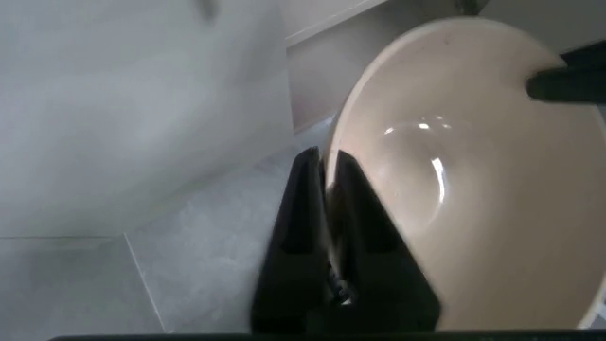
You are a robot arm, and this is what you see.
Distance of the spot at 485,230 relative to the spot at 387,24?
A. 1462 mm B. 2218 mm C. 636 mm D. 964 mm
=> C.
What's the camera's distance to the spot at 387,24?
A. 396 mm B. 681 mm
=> B.
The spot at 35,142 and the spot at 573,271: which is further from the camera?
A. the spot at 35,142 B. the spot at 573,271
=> A.
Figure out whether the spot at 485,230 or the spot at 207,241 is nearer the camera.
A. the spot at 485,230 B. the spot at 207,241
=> A.
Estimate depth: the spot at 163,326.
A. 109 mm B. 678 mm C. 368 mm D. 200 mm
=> B.
